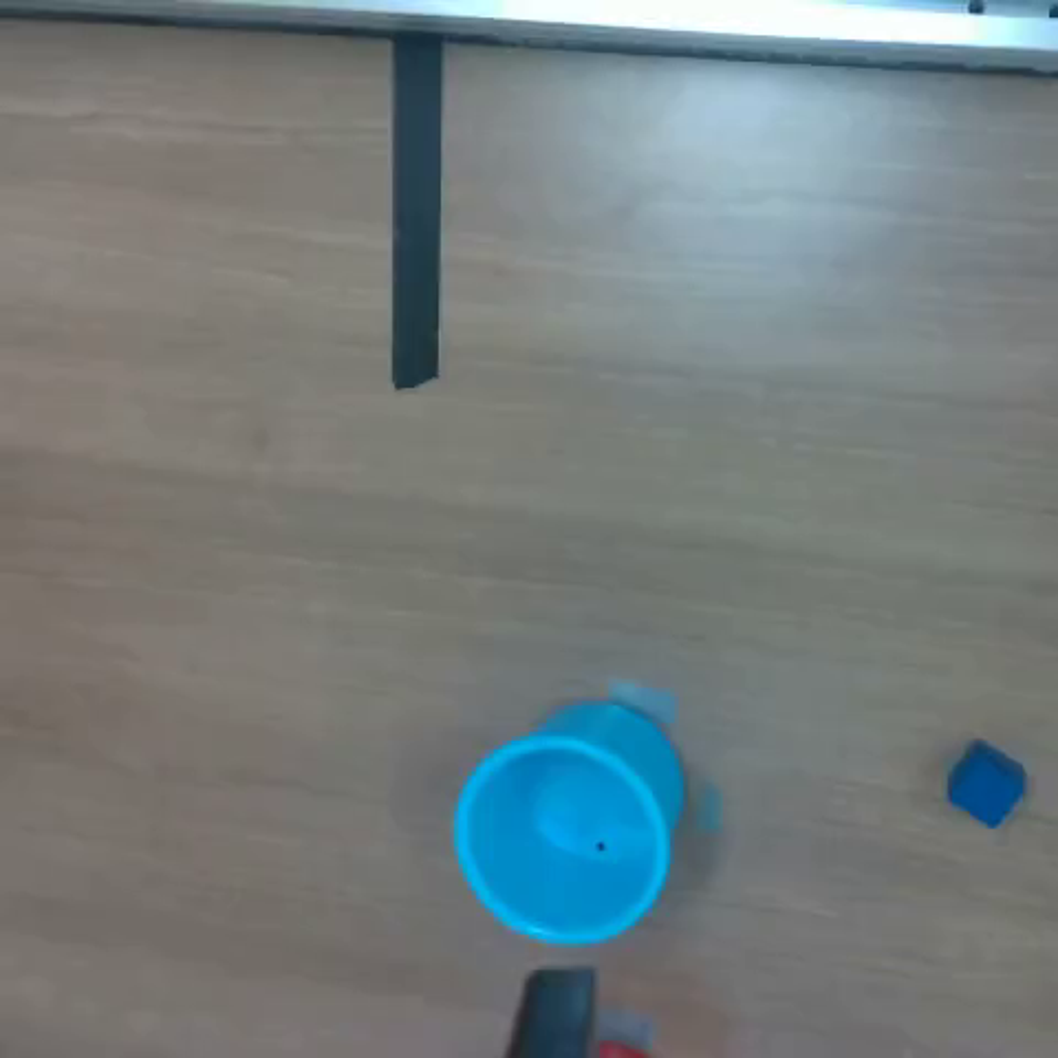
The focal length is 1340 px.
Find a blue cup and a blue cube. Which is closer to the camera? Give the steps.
Blue cup: at (565, 816), depth ≈ 67.5 cm
Blue cube: at (986, 781), depth ≈ 60.7 cm
Comparison: 60.7 < 67.5
Closer: blue cube
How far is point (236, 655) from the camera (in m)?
0.697
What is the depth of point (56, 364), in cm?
68.1
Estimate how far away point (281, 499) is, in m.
0.673
